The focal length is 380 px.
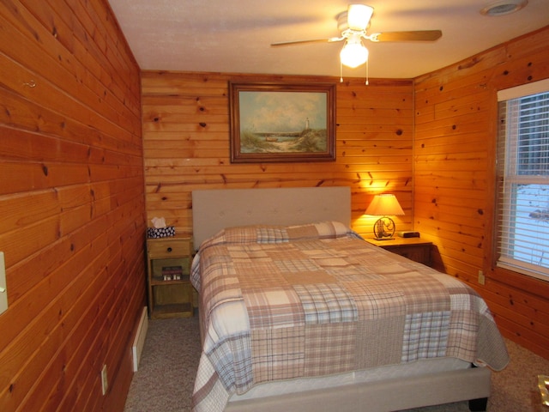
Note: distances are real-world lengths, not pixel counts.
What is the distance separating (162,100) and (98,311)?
102 inches

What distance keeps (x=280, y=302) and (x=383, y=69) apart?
295cm

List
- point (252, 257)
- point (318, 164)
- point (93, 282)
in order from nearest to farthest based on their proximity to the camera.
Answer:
point (93, 282)
point (252, 257)
point (318, 164)

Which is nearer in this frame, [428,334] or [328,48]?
[428,334]

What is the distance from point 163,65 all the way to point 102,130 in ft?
6.17

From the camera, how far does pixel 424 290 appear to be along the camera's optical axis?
2143 millimetres

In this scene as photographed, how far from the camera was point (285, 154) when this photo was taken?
4137 mm

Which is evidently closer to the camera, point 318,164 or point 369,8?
point 369,8

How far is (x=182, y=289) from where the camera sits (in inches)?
156

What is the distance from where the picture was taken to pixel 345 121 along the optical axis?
4273 mm

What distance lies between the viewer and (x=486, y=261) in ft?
10.8

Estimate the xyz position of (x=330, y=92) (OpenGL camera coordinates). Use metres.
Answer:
(0.61, 1.24, -4.18)

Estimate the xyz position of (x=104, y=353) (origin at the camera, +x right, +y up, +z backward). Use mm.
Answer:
(-850, -735, -1918)

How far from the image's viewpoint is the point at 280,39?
2.95 metres

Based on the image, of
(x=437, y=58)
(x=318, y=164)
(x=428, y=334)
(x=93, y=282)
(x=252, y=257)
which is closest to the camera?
(x=93, y=282)

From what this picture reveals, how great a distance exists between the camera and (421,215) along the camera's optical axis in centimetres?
434

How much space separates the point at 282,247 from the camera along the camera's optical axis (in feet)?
11.2

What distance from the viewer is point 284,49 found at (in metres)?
3.24

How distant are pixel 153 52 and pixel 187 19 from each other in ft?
2.78

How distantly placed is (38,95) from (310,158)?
127 inches

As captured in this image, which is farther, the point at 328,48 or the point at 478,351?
the point at 328,48

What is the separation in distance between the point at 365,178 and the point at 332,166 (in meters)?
0.42

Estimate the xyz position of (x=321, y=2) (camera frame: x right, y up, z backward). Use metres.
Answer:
(0.28, 1.22, -2.30)
